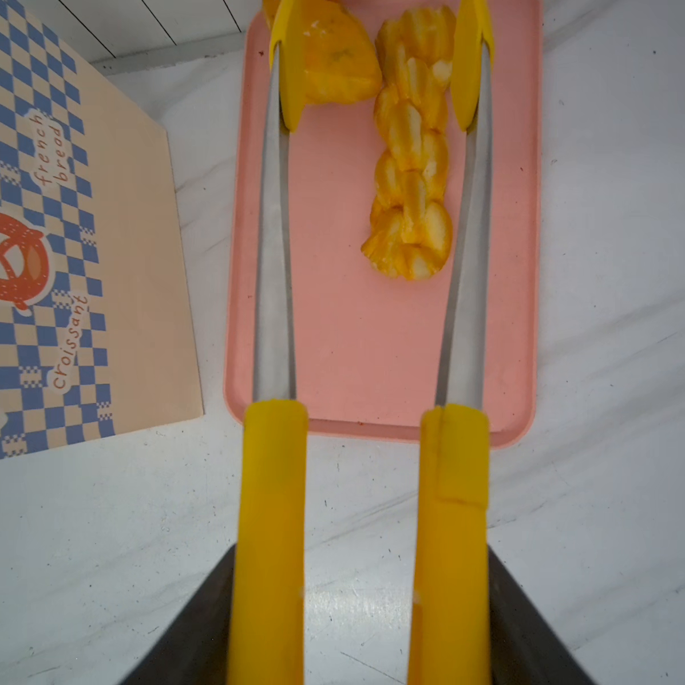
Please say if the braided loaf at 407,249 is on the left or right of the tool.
Right
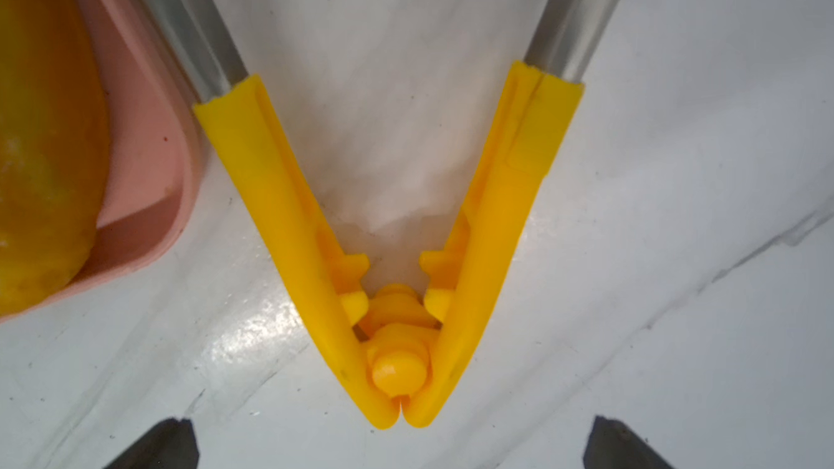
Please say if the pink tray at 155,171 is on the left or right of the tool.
Left
